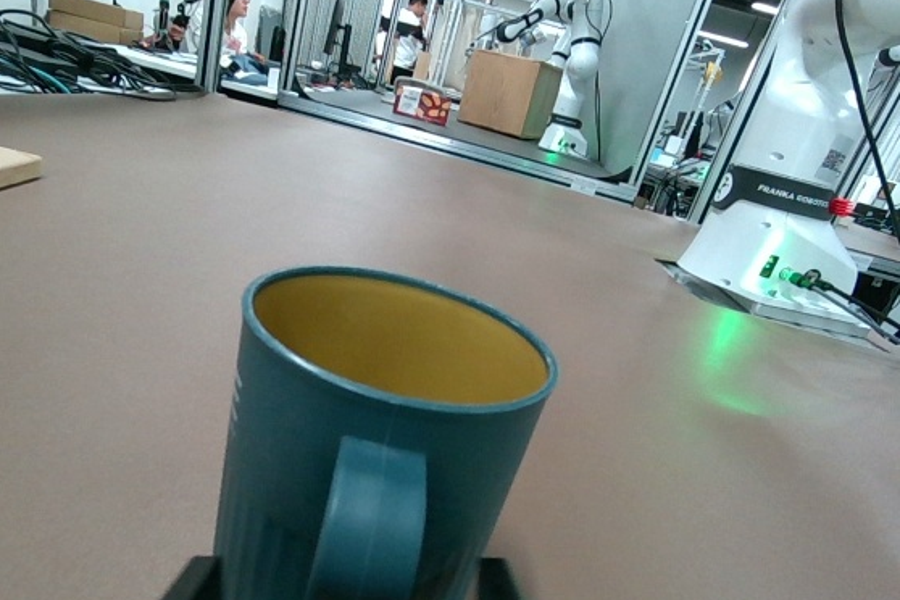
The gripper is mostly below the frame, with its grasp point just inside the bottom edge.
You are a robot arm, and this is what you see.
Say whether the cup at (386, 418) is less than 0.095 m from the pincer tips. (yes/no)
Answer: yes
